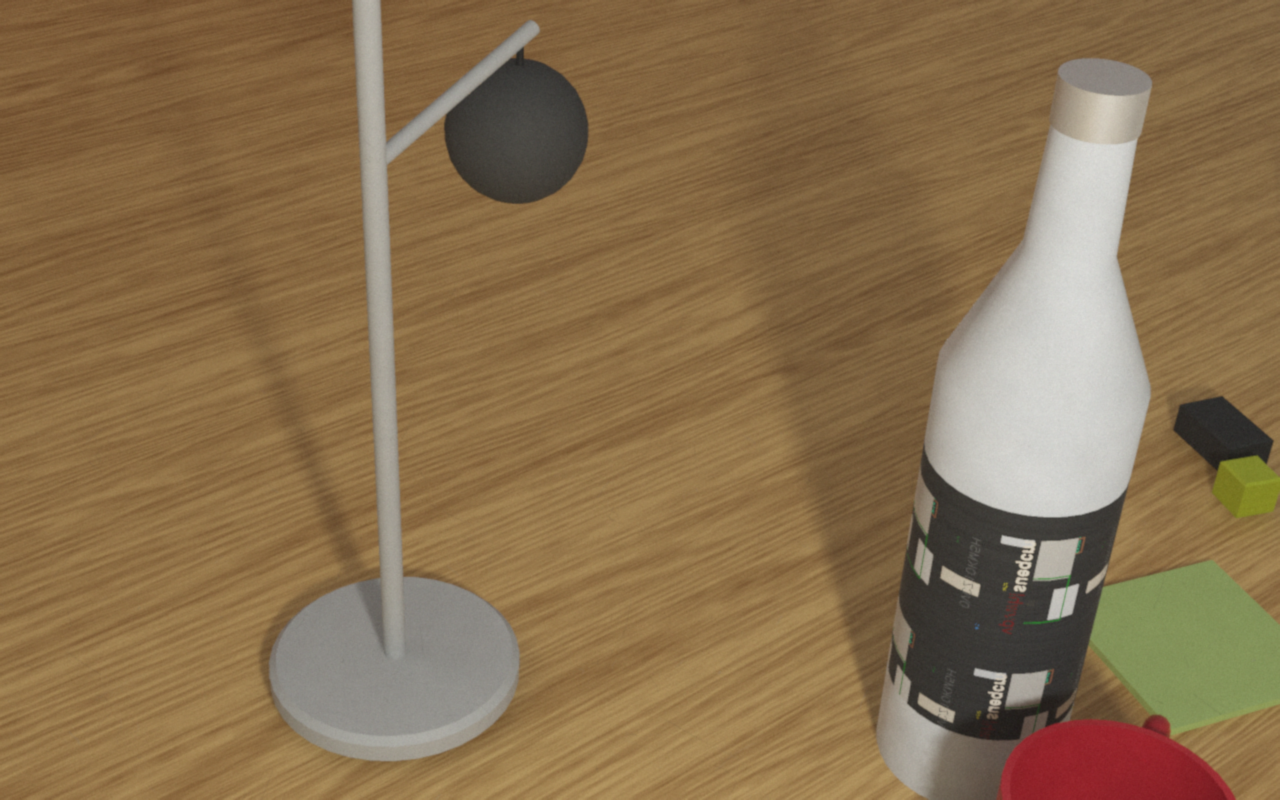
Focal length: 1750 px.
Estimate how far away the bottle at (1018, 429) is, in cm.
60.8
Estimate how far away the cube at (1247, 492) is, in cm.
87.5
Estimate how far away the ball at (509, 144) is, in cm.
67.8
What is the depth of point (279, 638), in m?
0.752
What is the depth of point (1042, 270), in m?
0.594
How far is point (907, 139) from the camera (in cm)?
122.6
